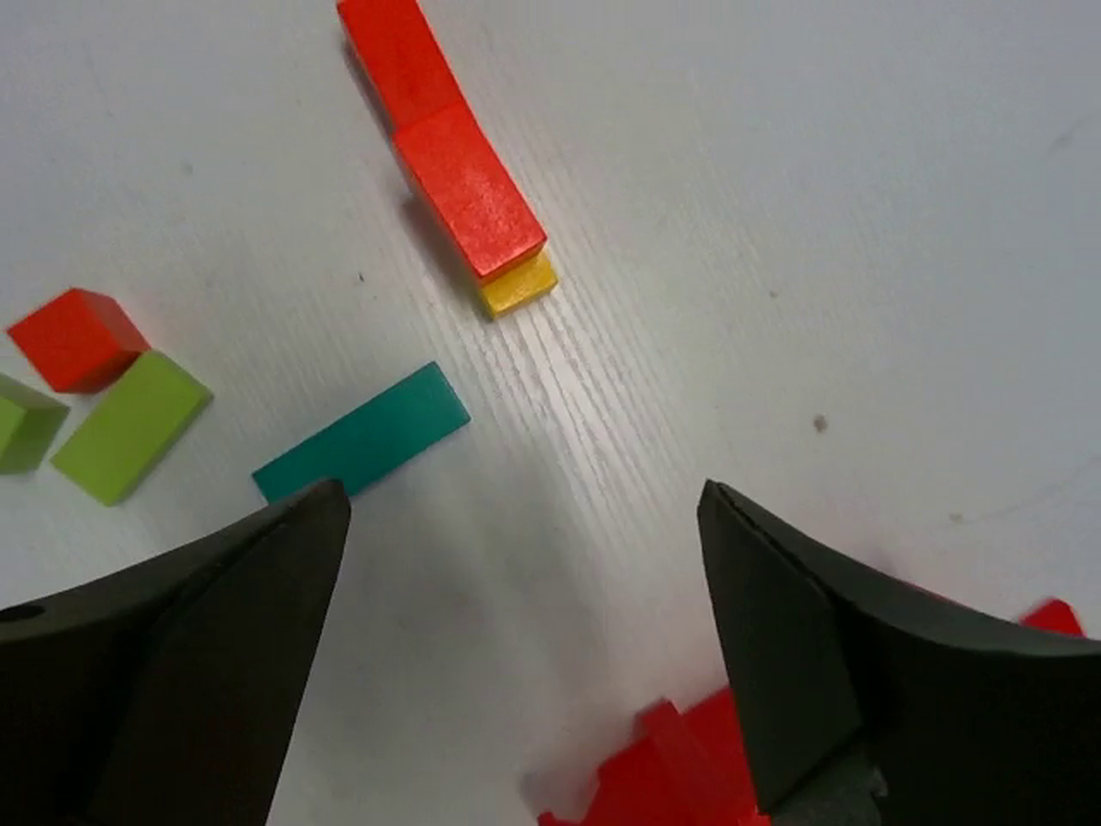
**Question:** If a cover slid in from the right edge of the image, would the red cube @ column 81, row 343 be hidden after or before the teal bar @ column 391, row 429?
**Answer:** after

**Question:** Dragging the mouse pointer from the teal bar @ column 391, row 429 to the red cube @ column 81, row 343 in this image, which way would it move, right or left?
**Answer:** left

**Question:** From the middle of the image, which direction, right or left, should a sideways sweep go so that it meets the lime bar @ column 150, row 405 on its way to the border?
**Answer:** left

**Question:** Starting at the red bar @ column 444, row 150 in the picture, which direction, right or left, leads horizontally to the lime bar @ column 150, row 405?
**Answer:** left

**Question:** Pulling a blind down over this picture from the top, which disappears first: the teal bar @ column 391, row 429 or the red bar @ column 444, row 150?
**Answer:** the red bar

